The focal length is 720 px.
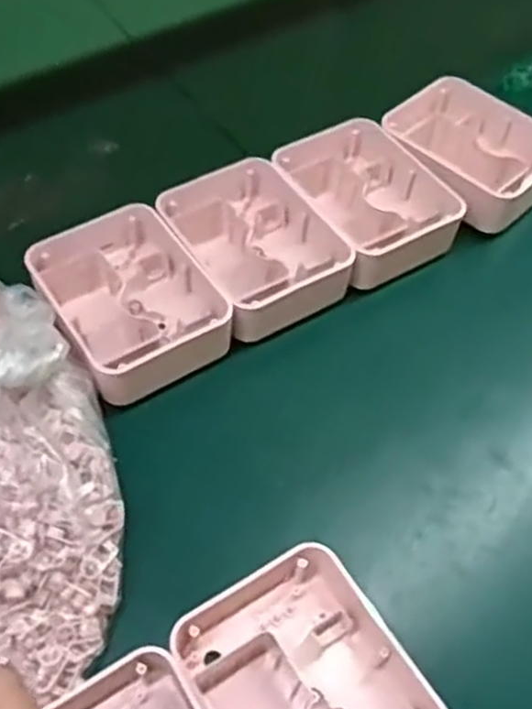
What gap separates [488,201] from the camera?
55.2 cm

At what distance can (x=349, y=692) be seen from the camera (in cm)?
37.8

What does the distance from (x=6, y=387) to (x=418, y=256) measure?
31.1cm

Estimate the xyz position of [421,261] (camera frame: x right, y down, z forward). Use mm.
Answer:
(117, -70, 551)

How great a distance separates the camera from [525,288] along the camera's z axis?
0.600 metres

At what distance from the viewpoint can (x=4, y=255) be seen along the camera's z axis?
561 mm

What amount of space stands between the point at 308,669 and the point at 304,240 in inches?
12.02

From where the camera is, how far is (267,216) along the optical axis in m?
0.548

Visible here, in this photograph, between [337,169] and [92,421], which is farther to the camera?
[337,169]

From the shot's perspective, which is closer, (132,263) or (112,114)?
(132,263)

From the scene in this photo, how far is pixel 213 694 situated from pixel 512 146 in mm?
479

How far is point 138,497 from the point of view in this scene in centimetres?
48.0

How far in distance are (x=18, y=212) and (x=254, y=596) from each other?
0.357m

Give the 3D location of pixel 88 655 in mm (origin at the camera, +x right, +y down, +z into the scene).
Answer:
(-93, 157, 368)

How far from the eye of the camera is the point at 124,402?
0.458 meters

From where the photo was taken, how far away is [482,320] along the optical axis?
59.9cm

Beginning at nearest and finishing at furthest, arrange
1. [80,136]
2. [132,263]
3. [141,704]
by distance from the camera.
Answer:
1. [141,704]
2. [132,263]
3. [80,136]

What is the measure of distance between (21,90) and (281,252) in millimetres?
281

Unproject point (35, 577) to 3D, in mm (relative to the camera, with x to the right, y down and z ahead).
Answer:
(-121, 117, 370)

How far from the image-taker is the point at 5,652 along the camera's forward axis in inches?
13.94

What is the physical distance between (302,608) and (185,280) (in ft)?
0.766

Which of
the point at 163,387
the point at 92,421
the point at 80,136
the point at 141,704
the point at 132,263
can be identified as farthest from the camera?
the point at 80,136

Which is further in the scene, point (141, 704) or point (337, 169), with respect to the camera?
point (337, 169)
